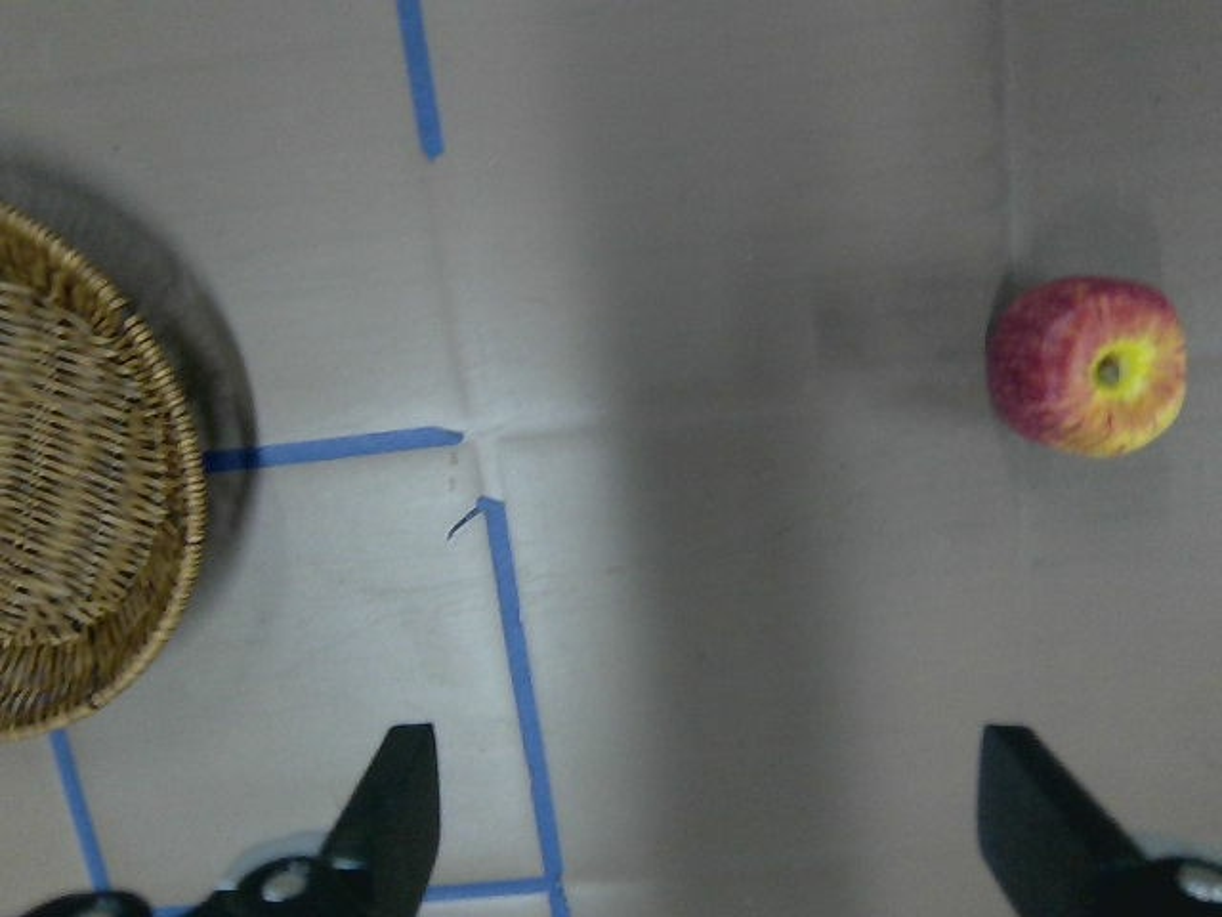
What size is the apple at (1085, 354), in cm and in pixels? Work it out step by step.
True span ≈ 6.7 cm
Opposite edges: (1085, 277), (1085, 455)
Span in pixels = 455 − 277 = 178 px
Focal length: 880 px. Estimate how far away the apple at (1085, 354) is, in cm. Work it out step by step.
Depth = focal length × true span ÷ span in pixels = 880 × 6.7 ÷ 178 = 33.1 cm
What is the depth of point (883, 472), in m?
0.393
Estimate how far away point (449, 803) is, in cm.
43.0
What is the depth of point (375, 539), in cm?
40.4
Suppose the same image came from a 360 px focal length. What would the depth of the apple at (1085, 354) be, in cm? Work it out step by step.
Depth = focal length × true span ÷ span in pixels = 360 × 6.7 ÷ 178 = 13.6 cm
